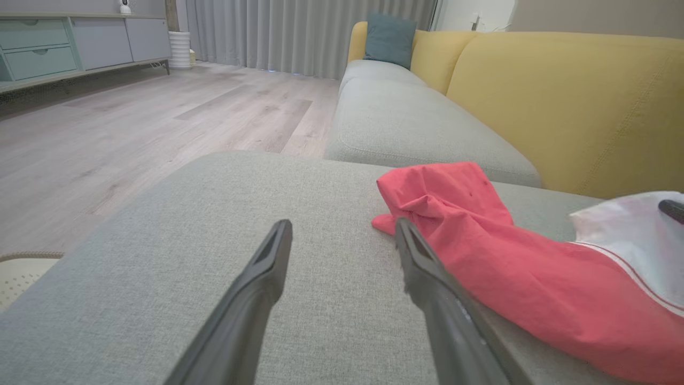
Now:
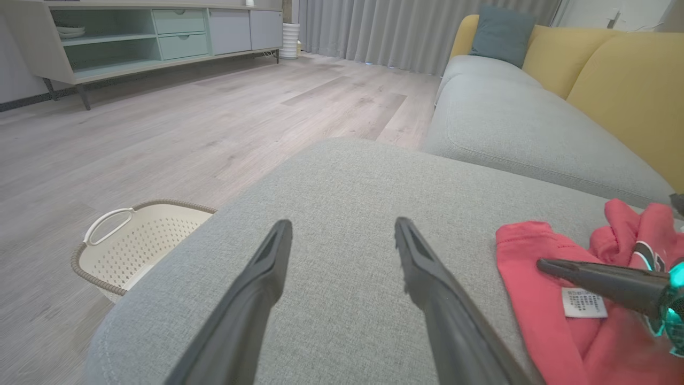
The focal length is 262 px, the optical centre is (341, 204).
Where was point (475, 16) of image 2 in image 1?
[364, 23]
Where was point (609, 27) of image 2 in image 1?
[473, 29]
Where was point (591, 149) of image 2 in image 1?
[462, 136]
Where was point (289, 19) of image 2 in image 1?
[177, 27]
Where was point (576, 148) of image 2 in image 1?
[450, 137]
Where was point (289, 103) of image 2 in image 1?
[185, 117]
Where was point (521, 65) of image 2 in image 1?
[409, 67]
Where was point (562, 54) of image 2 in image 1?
[438, 55]
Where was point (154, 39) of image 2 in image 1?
[1, 57]
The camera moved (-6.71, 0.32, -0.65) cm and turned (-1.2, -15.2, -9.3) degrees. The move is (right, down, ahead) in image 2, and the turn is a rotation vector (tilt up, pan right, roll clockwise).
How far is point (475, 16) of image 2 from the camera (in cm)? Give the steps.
In image 1: (364, 23)
Lens distortion: small
Without the rotation = (364, 23) rotated by (1.2, 15.2, 9.3) degrees = (471, 13)
Disparity in x = 471 − 475 = -4 px, too small to triangulate
Depth ≈ 225.9 cm
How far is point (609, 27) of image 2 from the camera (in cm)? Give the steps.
In image 1: (473, 29)
Lens distortion: too large to triangulate
Depth ≈ 158.1 cm
